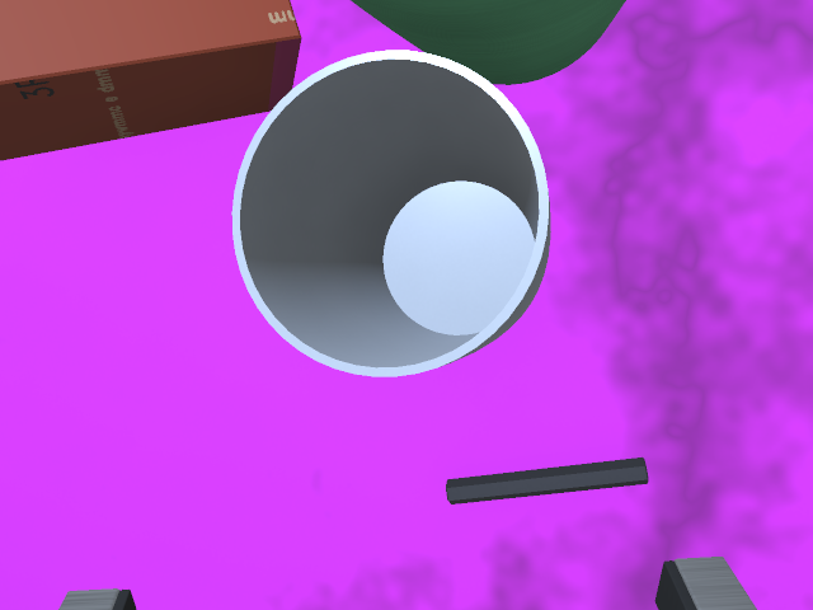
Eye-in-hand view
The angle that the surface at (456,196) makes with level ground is 0°.
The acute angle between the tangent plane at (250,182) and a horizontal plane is 88°.
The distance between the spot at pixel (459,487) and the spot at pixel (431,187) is 0.07 m.
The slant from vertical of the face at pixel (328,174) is 2°.
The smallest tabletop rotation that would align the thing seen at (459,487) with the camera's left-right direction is 9°.
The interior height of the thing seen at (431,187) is 0.07 m.
